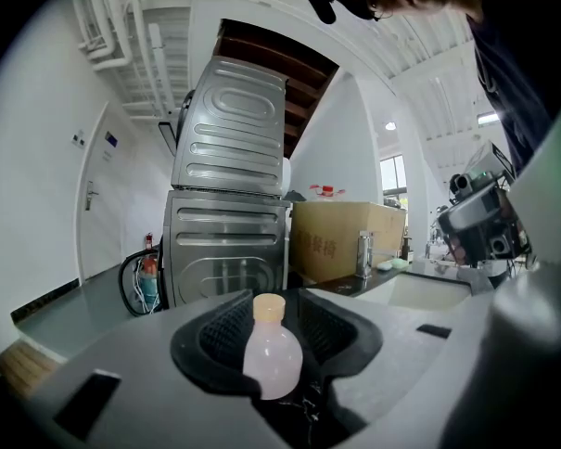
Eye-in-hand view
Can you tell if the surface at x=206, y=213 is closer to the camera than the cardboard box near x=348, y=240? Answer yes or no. Yes
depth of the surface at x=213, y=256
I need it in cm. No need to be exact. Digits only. 52
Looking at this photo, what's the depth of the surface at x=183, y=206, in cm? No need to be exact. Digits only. 46
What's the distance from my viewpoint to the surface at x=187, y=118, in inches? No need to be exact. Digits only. 17
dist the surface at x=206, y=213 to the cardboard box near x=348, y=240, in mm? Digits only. 603
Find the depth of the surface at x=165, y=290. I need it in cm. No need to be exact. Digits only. 44
